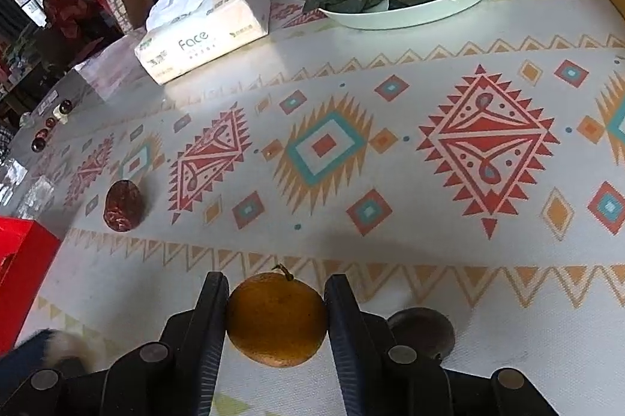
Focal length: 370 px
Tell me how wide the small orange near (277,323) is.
1.3 in
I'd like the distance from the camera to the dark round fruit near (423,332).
4.0 in
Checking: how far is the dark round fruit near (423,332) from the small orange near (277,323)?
1.8 in
